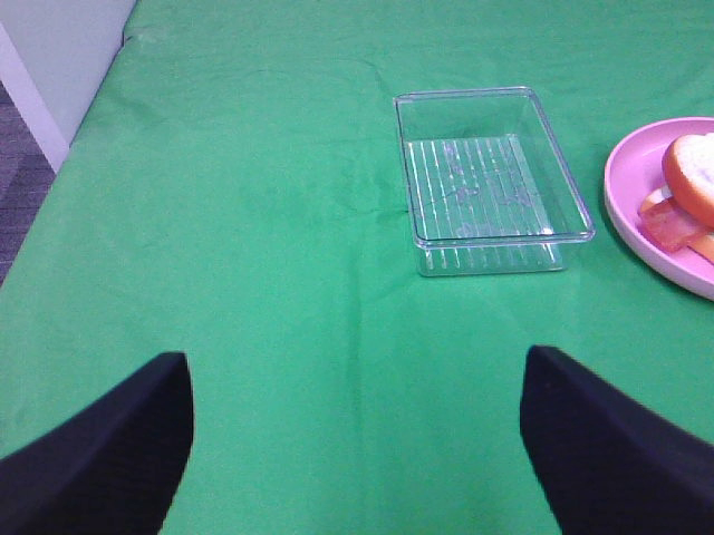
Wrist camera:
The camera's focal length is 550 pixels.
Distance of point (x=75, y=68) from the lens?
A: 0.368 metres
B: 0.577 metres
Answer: B
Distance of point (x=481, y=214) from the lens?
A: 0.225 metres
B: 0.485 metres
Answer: B
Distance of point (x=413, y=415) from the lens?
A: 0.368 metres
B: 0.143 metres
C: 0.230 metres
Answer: A
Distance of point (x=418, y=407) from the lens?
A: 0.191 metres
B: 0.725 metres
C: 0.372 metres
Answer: C
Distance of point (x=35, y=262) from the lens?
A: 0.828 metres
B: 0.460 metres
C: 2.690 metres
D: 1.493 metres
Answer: B
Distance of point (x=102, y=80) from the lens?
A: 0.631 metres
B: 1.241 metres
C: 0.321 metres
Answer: A
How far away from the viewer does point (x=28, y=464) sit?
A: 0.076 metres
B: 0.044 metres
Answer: A
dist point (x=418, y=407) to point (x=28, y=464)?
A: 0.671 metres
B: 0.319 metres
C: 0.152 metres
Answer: B
